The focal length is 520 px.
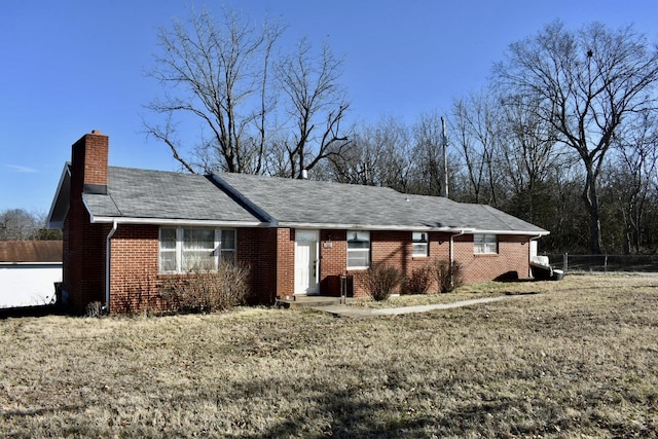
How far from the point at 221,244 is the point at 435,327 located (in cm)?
715

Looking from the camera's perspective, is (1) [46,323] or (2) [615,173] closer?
(1) [46,323]

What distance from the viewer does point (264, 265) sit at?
1608 cm

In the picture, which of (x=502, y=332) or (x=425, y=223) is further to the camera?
(x=425, y=223)

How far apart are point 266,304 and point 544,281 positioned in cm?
1481

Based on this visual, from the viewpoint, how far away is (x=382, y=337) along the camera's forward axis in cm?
1045

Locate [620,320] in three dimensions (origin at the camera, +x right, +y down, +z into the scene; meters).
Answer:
(6.70, 2.32, 12.04)

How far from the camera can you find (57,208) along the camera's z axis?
18781 mm

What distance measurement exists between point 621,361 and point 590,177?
3523 cm

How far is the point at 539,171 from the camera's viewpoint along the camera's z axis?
46281 millimetres

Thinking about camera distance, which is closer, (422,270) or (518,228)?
(422,270)

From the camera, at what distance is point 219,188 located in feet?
62.0

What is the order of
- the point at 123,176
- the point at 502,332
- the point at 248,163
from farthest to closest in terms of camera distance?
the point at 248,163 > the point at 123,176 > the point at 502,332

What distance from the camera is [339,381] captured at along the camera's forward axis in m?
7.25

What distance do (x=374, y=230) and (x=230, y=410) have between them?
1297 cm

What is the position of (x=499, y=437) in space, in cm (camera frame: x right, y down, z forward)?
(167, 213, 513)

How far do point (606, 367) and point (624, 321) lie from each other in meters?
4.94

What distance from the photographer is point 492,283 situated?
2308 cm

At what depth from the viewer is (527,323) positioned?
11977mm

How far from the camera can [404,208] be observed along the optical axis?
22.3 meters

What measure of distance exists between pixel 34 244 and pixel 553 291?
26.5 metres

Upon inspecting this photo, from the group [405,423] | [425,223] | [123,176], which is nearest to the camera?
[405,423]

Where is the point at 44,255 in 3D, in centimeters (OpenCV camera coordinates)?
(-1533, 194, 2825)
